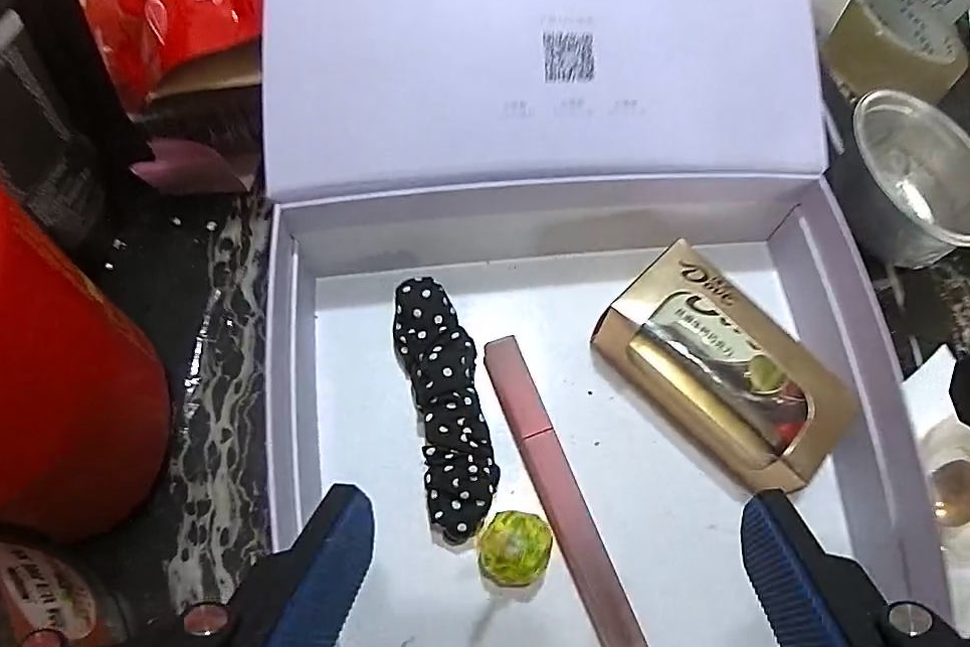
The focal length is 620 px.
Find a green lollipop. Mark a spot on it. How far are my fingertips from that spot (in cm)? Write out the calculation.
Where the fingertips would meet: pixel (549, 490), depth ≈ 13.1 cm
Green lollipop: pixel (513, 546), depth ≈ 19.7 cm
Forward = object depth - fingertip depth = 19.7 - 13.1 = 6.6 cm
Right of the fingertips ≈ -1.2 cm
Down from the fingertips ≈ 3.8 cm
Straight-line distance = sqrt(forward^2 + right^2 + down^2) = sqrt(6.6^2 + (-1.2)^2 + 3.8^2) = 7.7 cm
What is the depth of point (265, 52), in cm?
18.8
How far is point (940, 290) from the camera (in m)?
0.298
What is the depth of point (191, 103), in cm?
21.2
